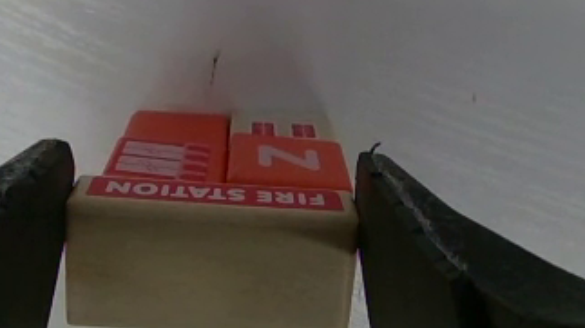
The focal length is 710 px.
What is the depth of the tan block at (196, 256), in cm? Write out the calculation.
True span ≈ 5.8 cm
Endpoints: (65, 249), (354, 266)
Span in the image = √((354 − 65)² + (266 − 249)²) = 289 px
Distance from the camera = focal length × true span / span in the image = 710 × 5.8 / 289 = 14.2 cm
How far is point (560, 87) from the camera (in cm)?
21.8
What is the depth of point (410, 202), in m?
0.110
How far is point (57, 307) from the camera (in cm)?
24.3
